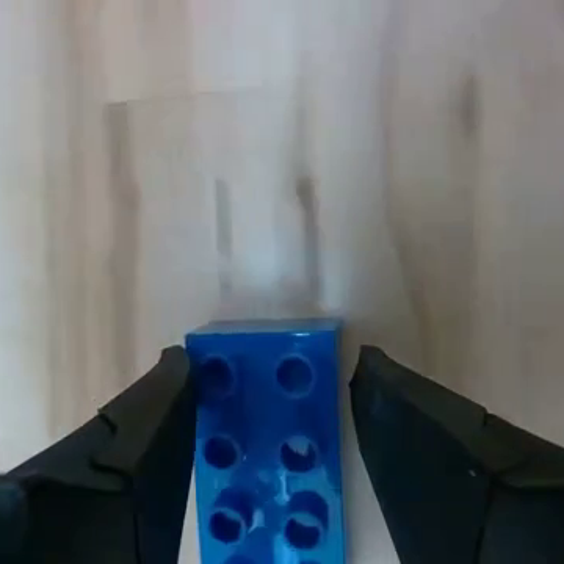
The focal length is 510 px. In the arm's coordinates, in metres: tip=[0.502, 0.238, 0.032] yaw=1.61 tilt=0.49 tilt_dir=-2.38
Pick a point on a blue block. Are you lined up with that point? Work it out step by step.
Blue block: pixel (265, 431)
Spot straight below the gripper: (272, 375)
Offset right in the picture ≈ 0.001 m
Offset up in the picture ≈ -0.010 m
Picture right, in the arm's axes = (cos(yaw), sin(yaw)) = (cos(1.61), sin(1.61)) = (-0.039, 0.999)
Picture up, in the arm's axes = (-sin(yaw), cos(yaw)) = (-0.999, -0.039)
Move = offset right × picture right + offset up × picture up = 0.001 × (-0.039, 0.999) + (-0.010) × (-0.999, -0.039) = (0.010, 0.001) m
Goal = tip + move = (0.502, 0.238) + (0.010, 0.001) = (0.512, 0.239) m
Length of the move = √(0.010² + 0.001²) = 0.010 m
Lined up (within 0.02 m)? 0.010 < 0.02, so yes
